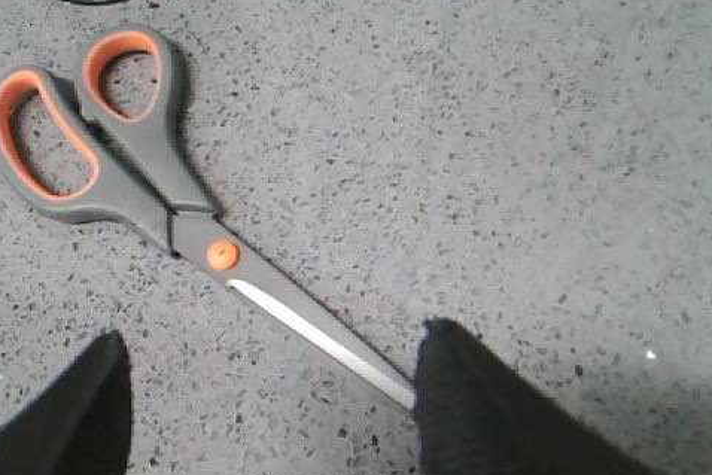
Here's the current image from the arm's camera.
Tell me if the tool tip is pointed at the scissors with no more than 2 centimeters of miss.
No.
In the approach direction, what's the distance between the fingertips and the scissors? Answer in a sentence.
I'd say 14.0 centimeters.
